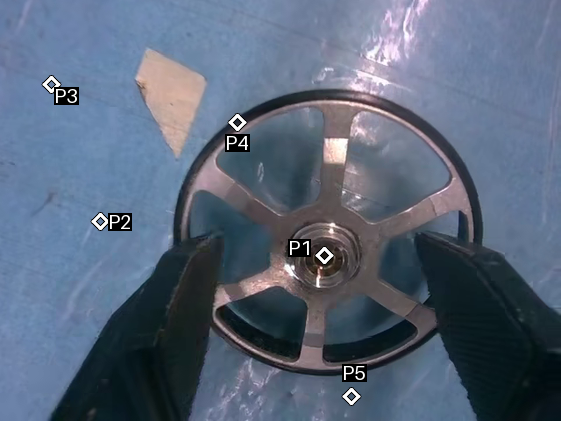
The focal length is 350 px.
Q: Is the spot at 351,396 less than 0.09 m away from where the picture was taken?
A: no
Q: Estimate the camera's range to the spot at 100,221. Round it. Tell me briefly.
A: Roughly 0.12 m from the viewpoint.
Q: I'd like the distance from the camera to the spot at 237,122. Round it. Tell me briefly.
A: I'd say 0.10 m.
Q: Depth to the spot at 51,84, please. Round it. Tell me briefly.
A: About 0.12 m.
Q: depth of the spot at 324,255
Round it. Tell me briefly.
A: Roughly 0.10 m.
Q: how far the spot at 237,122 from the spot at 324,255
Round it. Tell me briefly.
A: Approximately 0.04 m.
